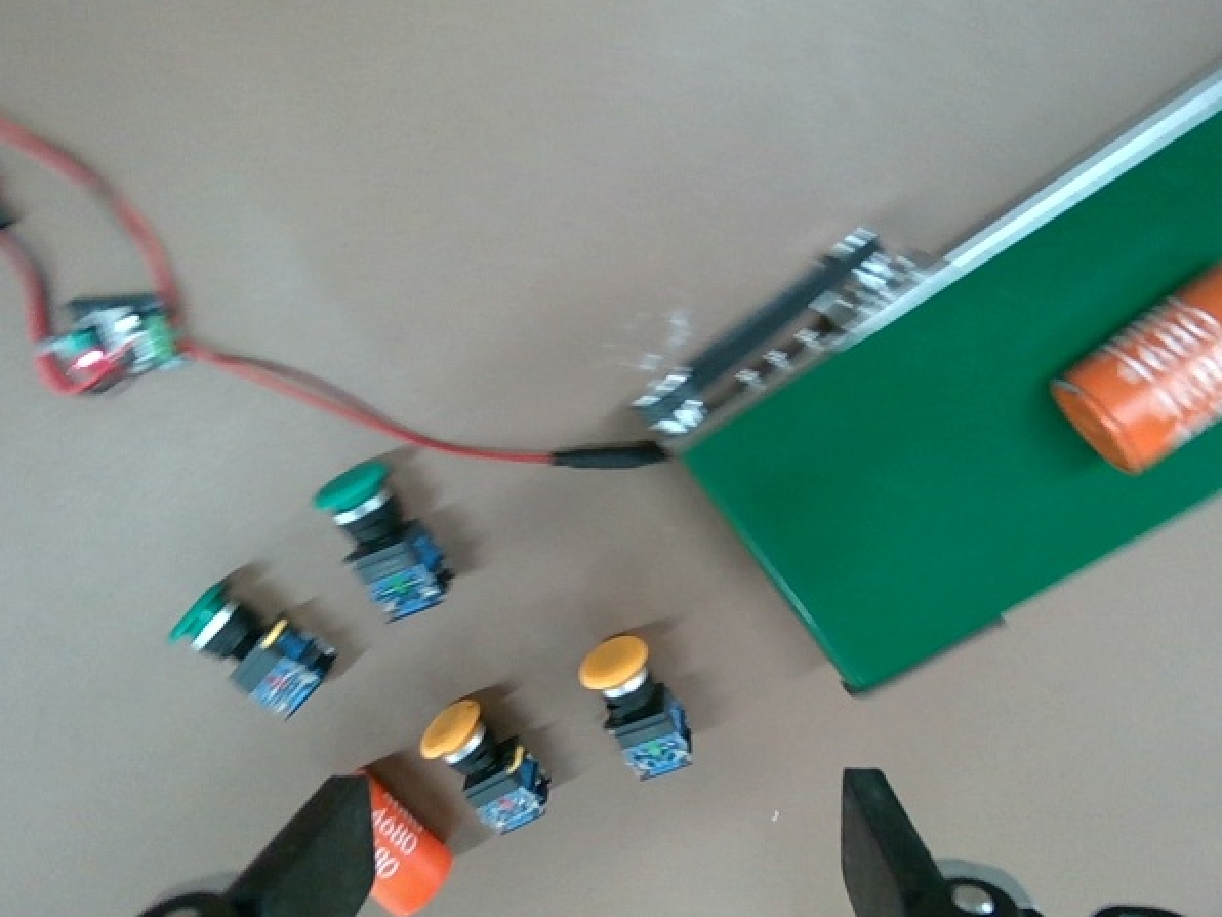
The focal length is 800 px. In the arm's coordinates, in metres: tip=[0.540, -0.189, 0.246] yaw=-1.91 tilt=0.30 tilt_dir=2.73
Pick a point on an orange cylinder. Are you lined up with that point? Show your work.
Orange cylinder: at (1218, 341)
Where the gripper would land: (651, 418)
Error right in the picture ≈ 0.215 m
Error up in the picture ≈ 0.054 m
Picture right, in the arm's axes = (cos(yaw), sin(yaw)) = (cos(-1.91), sin(-1.91)) = (-0.333, -0.943)
Picture up, in the arm's axes = (-sin(yaw), cos(yaw)) = (0.943, -0.333)
Move = error right * picture right + error up * picture up = 0.215 * (-0.333, -0.943) + 0.054 * (0.943, -0.333) = (-0.021, -0.221) m
Target = tip + move = (0.540, -0.189) + (-0.021, -0.221) = (0.519, -0.410) m
Length of the move = sqrt((-0.021)^2 + (-0.221)^2) = 0.222 m
Lined up (within 0.02 m)? 0.222 >= 0.02, so no
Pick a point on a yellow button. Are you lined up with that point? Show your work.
Yellow button: at (618, 659)
Where the gripper would land: (651, 418)
Error right in the picture ≈ -0.021 m
Error up in the picture ≈ -0.127 m
Picture right, in the arm's axes = (cos(yaw), sin(yaw)) = (cos(-1.91), sin(-1.91)) = (-0.333, -0.943)
Picture up, in the arm's axes = (-sin(yaw), cos(yaw)) = (0.943, -0.333)
Move = error right * picture right + error up * picture up = -0.021 * (-0.333, -0.943) + (-0.127) * (0.943, -0.333) = (-0.113, 0.062) m
Target = tip + move = (0.540, -0.189) + (-0.113, 0.062) = (0.427, -0.127) m
Length of the move = sqrt((-0.113)^2 + 0.062^2) = 0.129 m
Lined up (within 0.02 m)? 0.129 >= 0.02, so no
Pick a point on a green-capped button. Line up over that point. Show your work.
Green-capped button: at (361, 481)
Where the gripper would land: (651, 418)
Error right in the picture ≈ -0.143 m
Error up in the picture ≈ -0.022 m
Picture right, in the arm's axes = (cos(yaw), sin(yaw)) = (cos(-1.91), sin(-1.91)) = (-0.333, -0.943)
Picture up, in the arm's axes = (-sin(yaw), cos(yaw)) = (0.943, -0.333)
Move = error right * picture right + error up * picture up = -0.143 * (-0.333, -0.943) + (-0.022) * (0.943, -0.333) = (0.027, 0.142) m
Target = tip + move = (0.540, -0.189) + (0.027, 0.142) = (0.567, -0.047) m
Length of the move = sqrt(0.027^2 + 0.142^2) = 0.145 m
Lined up before moving (within 0.02 m)? 0.145 >= 0.02, so no
